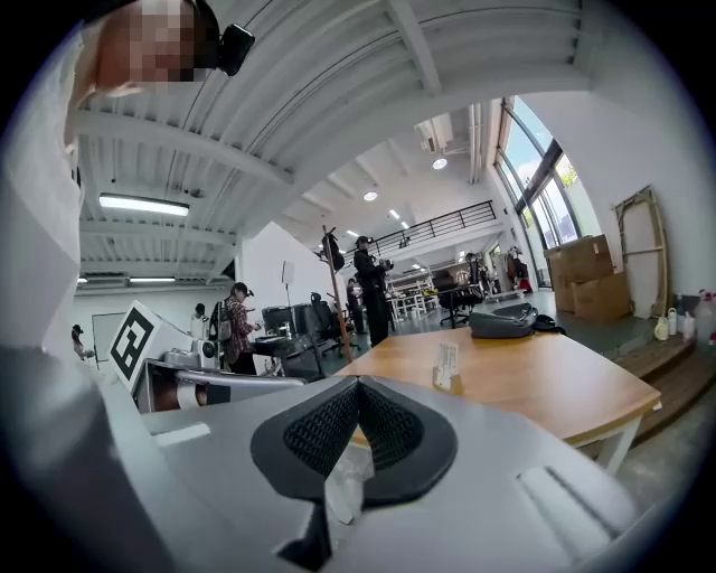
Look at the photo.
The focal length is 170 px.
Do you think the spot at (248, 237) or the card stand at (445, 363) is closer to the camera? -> That's the card stand at (445, 363).
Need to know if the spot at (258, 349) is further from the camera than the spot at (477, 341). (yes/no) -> Yes
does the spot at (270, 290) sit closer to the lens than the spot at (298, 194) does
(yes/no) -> No
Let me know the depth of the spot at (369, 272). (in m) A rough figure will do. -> 2.2 m, roughly.
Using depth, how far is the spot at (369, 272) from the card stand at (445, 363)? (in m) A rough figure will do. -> I get 1.8 m.
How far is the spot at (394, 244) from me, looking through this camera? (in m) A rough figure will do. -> Looks like 7.0 m.
